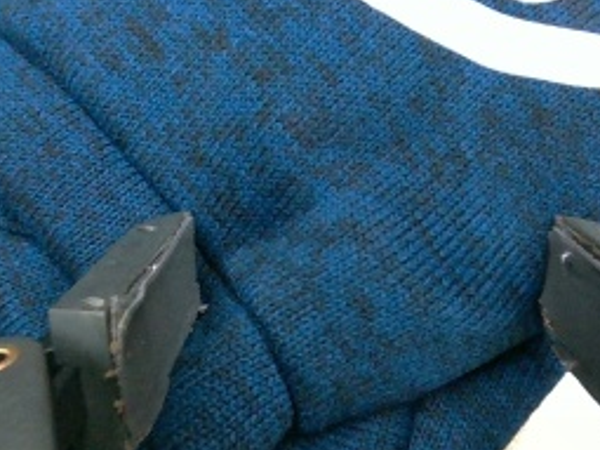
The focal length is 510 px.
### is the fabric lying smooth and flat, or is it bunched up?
it's bunched up, with creases and folds in it.

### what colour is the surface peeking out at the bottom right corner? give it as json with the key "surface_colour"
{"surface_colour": "white"}

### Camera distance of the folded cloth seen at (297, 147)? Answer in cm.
Measured from the camera, the folded cloth seen at (297, 147) is 11.5 cm away.

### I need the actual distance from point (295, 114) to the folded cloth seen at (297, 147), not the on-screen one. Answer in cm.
Between point (295, 114) and the folded cloth seen at (297, 147), the distance is 0.8 cm.

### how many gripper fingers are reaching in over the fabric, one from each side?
there are two gripper fingers.

